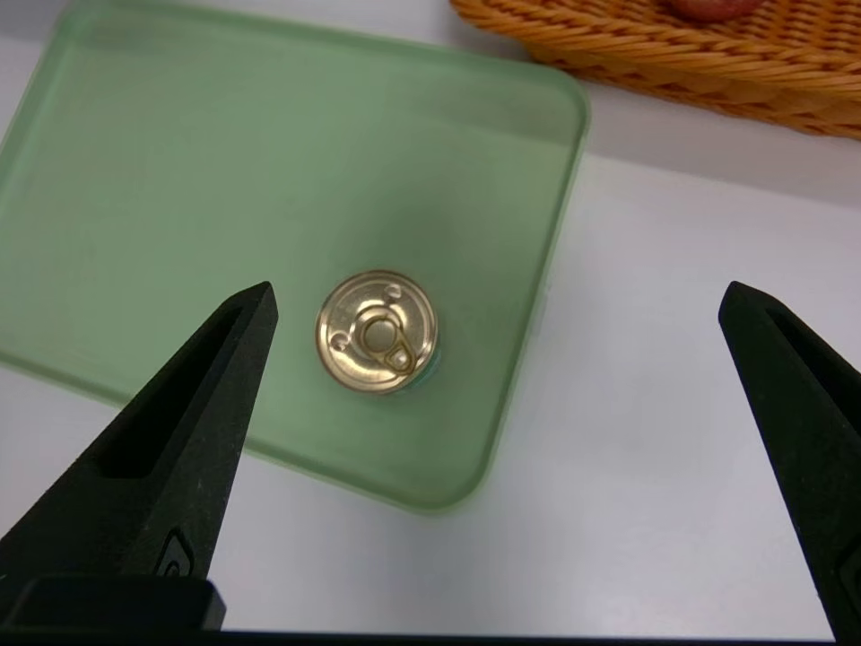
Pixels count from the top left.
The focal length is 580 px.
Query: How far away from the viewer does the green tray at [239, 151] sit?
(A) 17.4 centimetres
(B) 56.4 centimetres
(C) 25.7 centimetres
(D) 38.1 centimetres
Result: D
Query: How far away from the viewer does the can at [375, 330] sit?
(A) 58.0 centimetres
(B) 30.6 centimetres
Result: B
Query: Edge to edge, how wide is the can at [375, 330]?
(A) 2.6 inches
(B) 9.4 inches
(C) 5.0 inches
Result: A
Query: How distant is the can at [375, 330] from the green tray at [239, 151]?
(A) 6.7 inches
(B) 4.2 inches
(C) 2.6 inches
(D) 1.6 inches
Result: A
